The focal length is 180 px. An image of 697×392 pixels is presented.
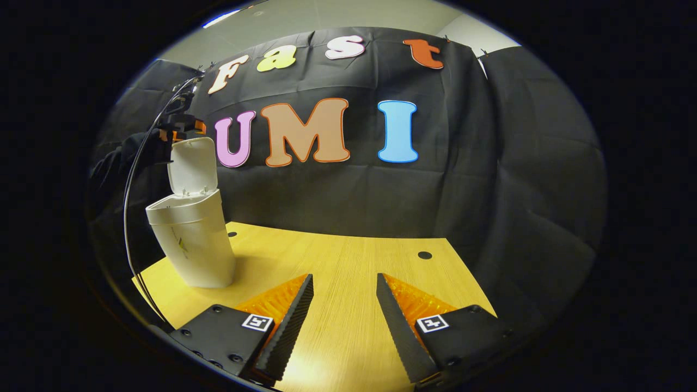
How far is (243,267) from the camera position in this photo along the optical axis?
48.1 centimetres

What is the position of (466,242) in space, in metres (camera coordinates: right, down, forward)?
(0.534, 0.143, 0.638)

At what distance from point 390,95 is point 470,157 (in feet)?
1.280

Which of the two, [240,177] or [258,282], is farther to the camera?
[240,177]

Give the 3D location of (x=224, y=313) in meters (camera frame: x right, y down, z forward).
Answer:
(-0.062, 0.060, 0.063)

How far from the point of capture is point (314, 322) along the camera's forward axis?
12.10 inches

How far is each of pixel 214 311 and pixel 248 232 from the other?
0.776 metres

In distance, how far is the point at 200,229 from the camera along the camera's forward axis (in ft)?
0.988

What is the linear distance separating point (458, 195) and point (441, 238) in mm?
216

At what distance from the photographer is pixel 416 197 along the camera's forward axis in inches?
24.36

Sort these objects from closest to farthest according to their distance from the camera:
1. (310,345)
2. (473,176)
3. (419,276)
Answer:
(310,345) → (419,276) → (473,176)

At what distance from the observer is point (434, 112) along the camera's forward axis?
0.490m

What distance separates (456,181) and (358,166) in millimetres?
371

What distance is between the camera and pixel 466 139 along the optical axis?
0.498 meters

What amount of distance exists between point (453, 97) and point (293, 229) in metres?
0.927

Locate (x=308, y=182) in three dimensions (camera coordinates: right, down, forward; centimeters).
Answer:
(-13.7, -13.6, 67.8)

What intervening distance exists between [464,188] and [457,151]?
6.30 inches

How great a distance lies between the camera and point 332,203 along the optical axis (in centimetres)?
69.3

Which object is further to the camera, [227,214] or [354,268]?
[227,214]

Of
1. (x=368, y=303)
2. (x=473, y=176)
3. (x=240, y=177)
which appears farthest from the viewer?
(x=240, y=177)

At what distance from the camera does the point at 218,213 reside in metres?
0.373

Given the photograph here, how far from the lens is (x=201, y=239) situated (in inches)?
11.99

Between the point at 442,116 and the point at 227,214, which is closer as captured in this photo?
the point at 442,116
